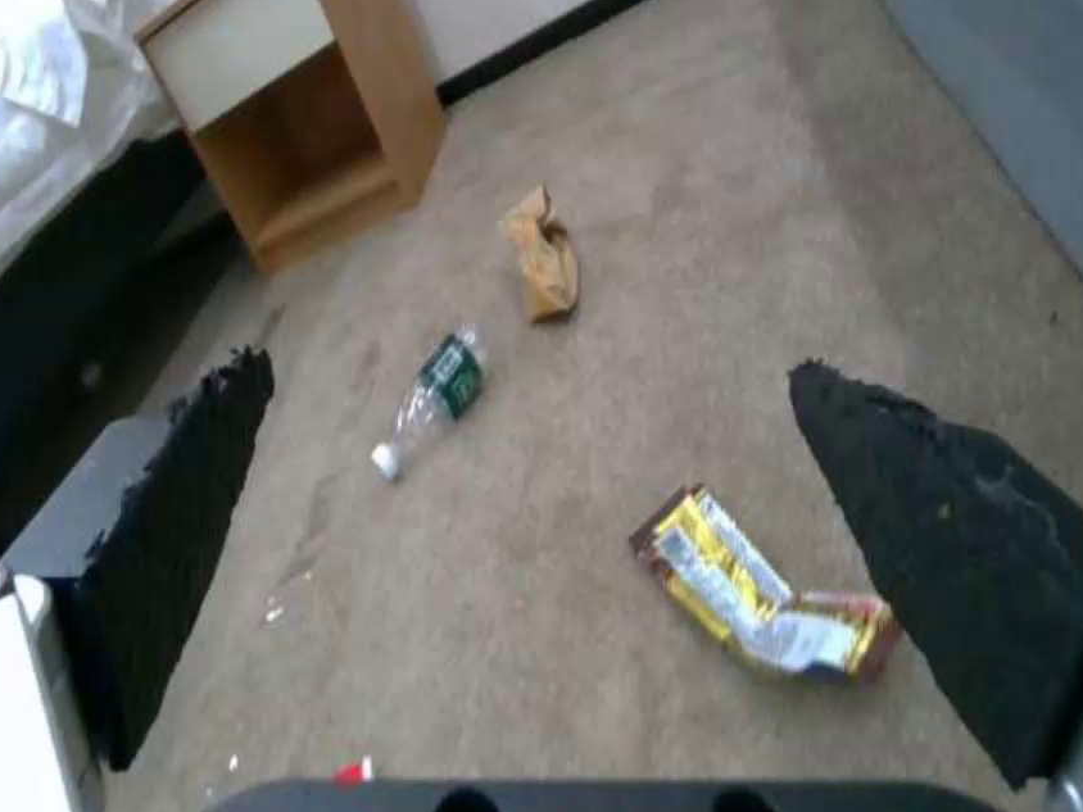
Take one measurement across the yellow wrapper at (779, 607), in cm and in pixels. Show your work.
Actual size ~ 19.4 cm
Edge pixels: (643, 523), (877, 668)
Apparent size = sqrt((877 - 643)**2 + (668 - 523)**2) = 275 px
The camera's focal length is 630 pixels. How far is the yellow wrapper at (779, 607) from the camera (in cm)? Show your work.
Distance from the camera = focal length * actual size / apparent size = 630 * 19.4 / 275 = 44.4 cm
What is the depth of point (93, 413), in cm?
139.2
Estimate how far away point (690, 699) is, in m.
0.44
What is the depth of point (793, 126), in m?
0.80
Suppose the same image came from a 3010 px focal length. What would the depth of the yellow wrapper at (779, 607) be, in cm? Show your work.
Distance from the camera = focal length * actual size / apparent size = 3010 * 19.4 / 275 = 212.3 cm
